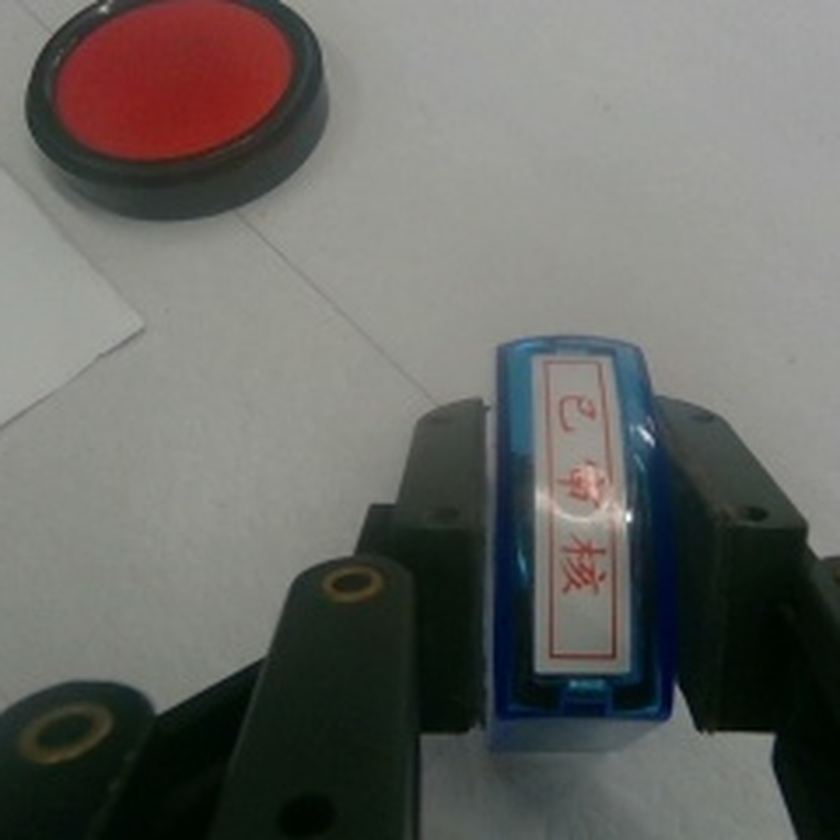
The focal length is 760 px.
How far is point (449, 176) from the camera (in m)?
0.18
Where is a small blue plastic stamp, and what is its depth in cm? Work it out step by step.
Pixel: (582, 519)
Edge pixels: (582, 337), (582, 747)
Span in the image = 747 − 337 = 410 px
True span ≈ 5.0 cm
Depth = focal length × true span / span in the image = 760 × 5.0 / 410 = 9.3 cm
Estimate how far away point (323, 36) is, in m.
0.20
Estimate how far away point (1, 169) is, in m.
0.18
